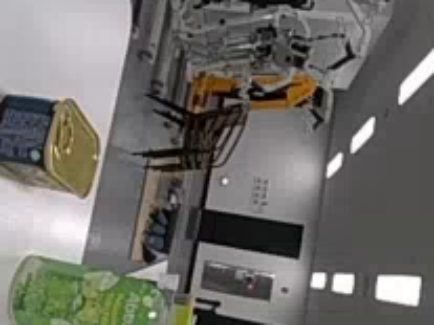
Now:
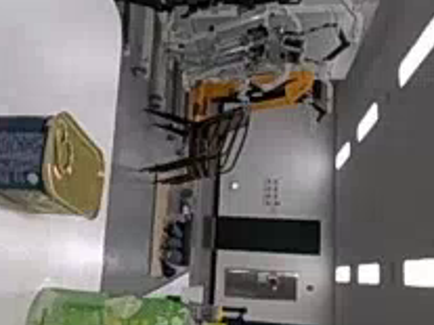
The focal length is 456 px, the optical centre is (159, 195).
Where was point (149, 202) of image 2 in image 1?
[139, 186]
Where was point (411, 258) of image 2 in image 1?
[385, 273]
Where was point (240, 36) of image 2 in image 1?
[249, 34]
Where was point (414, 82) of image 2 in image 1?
[413, 102]
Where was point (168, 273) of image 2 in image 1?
[148, 258]
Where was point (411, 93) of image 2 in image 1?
[409, 112]
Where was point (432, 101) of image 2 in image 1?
[428, 123]
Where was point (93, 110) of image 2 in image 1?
[95, 95]
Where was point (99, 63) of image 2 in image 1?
[106, 52]
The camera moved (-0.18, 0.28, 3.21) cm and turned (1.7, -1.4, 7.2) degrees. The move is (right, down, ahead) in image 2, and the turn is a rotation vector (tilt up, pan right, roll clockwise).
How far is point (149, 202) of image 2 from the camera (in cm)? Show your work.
In image 1: (139, 186)
Lens distortion: small
Corrected for the turn = (139, 186) rotated by (-1.7, 1.4, -7.2) degrees = (150, 201)
Parallax in x = 150 - 149 = 1 px, too small to triangulate
Estimated depth ≈ 437.6 cm
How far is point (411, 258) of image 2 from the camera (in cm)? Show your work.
In image 1: (385, 273)
Lens distortion: small
Corrected for the turn = (385, 273) rotated by (-1.7, 1.4, -7.2) degrees = (409, 258)
Parallax in x = 409 - 411 = -2 px, too small to triangulate
Estimated depth ≈ 497.7 cm
